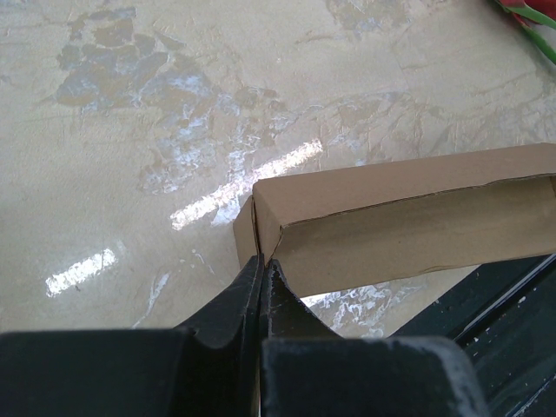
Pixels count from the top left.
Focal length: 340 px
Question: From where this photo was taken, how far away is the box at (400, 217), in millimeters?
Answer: I'd estimate 184 mm.

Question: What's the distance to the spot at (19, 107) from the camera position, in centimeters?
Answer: The depth is 22.4 cm.

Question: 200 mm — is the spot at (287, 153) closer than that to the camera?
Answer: No

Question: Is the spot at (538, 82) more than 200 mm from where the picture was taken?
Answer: Yes

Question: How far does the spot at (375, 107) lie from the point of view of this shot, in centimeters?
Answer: I'd say 28.1 cm.

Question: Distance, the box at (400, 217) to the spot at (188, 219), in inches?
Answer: approx 5.5 in

